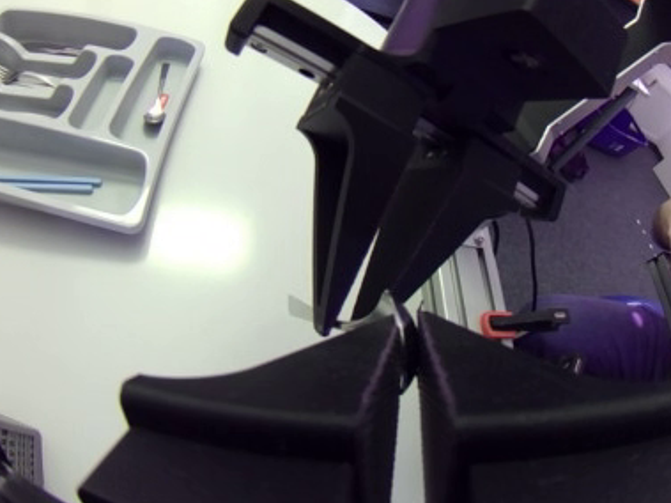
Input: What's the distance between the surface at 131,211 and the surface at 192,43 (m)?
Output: 0.261 m
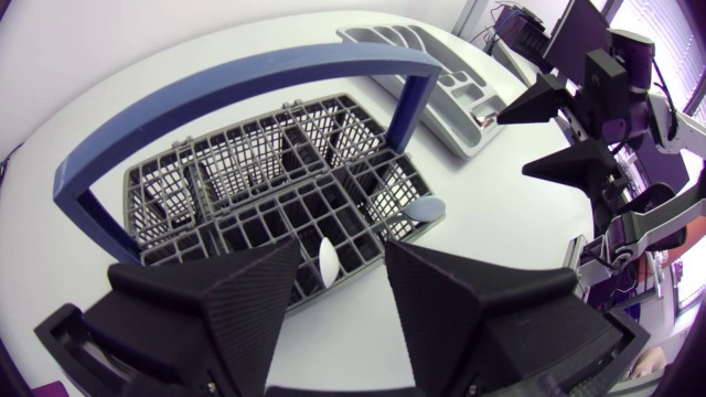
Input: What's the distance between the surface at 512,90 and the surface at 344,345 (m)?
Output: 0.825 m
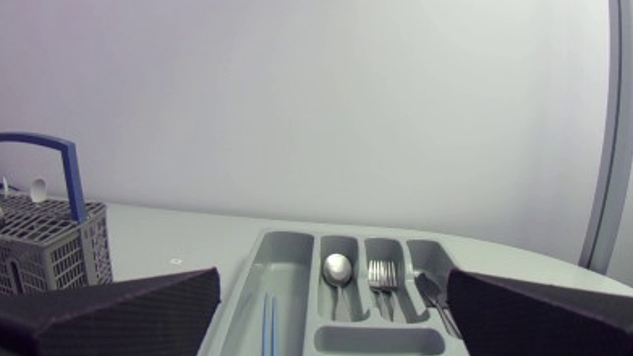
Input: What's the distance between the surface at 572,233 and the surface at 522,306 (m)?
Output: 0.988 m
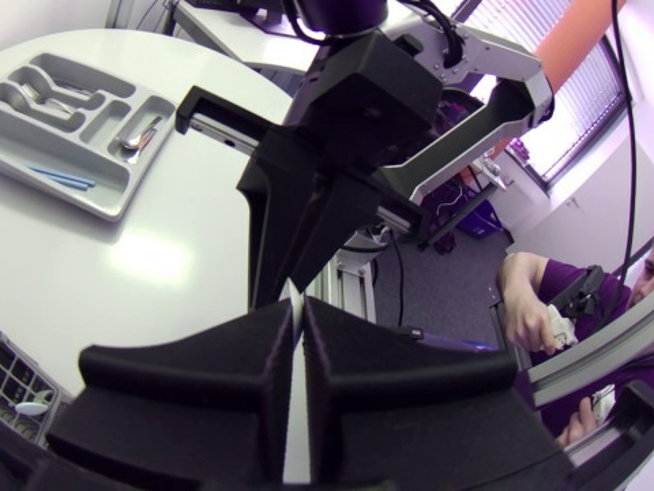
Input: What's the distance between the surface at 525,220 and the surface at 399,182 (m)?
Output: 3.613 m
